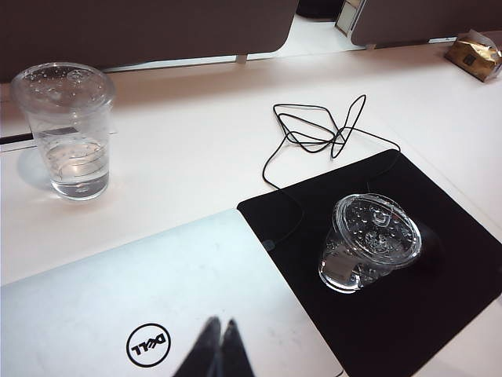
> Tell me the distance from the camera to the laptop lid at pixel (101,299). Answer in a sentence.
Seen from the camera, the laptop lid at pixel (101,299) lies at a depth of 358 mm.
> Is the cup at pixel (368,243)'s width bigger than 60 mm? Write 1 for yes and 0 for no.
1
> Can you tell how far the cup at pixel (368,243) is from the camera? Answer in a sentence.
The photo places the cup at pixel (368,243) at a depth of 370 mm.
